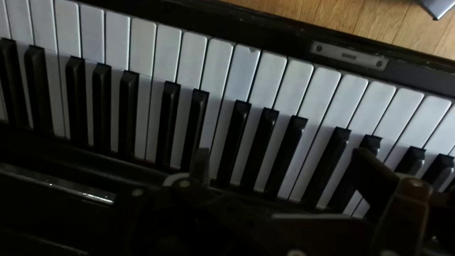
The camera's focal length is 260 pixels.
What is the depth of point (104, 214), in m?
0.224
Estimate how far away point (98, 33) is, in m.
0.235
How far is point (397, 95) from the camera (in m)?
0.222
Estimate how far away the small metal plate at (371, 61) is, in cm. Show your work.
Real size ≈ 6.8 cm
Opposite edges: (311, 47), (386, 64)
Apparent size = √((386 − 311)² + (64 − 47)²) = 77 px
Depth = focal length × real size / apparent size = 260 × 6.8 / 77 = 23.0 cm
